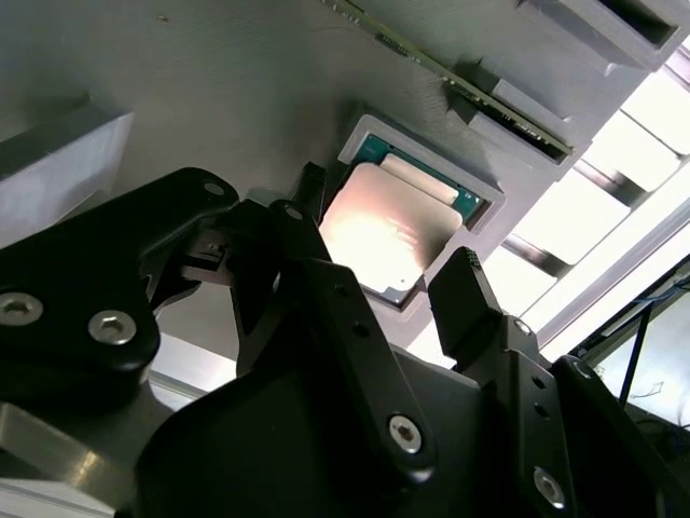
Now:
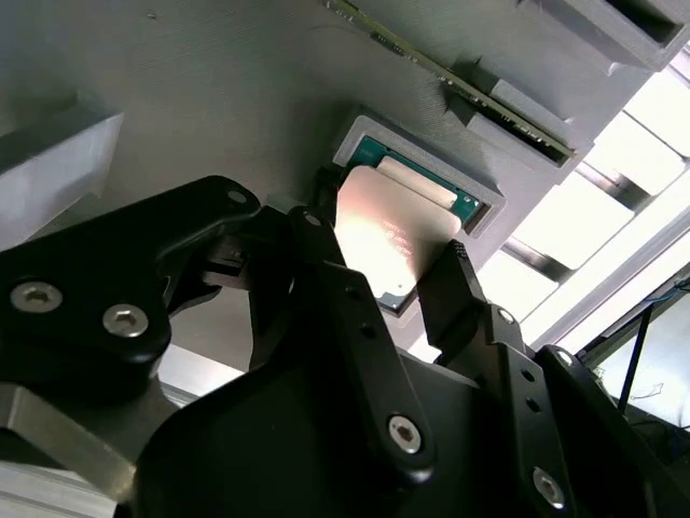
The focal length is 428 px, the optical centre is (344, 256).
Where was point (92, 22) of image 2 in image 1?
[104, 23]
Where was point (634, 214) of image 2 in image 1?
[630, 210]
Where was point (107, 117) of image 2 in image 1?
[117, 116]
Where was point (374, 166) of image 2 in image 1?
[378, 163]
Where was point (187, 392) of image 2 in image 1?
[189, 385]
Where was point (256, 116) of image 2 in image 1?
[262, 114]
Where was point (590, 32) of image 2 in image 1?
[587, 34]
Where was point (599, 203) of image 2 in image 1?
[596, 199]
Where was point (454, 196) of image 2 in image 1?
[455, 193]
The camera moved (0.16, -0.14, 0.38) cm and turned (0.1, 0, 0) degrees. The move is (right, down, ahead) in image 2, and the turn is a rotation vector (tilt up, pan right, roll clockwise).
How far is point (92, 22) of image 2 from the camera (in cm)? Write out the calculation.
Same point in image 1: (104, 23)
Lens distortion: small
Corrected for the turn = (104, 23) rotated by (-0.1, 0, 0) degrees = (104, 24)
Disparity in x = 104 − 92 = 12 px
Pixels from centre = 104 − 344 = -240 px
Depth = (focal length × move right − pixels from centre × move ahead) ÷ disparity = (428 × 0.16 − (-240) × 0.38) ÷ 12 = (68.48 − (-91.2)) ÷ 12 = 159.68 ÷ 12 = 13.3 cm
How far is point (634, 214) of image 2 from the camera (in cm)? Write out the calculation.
Same point in image 1: (630, 210)
Lens distortion: small
Corrected for the turn = (630, 210) rotated by (-0.1, 0, 0) degrees = (630, 211)
Disparity in x = 630 − 634 = -4 px, too small to triangulate
Depth by eye ≈ 16.4 cm
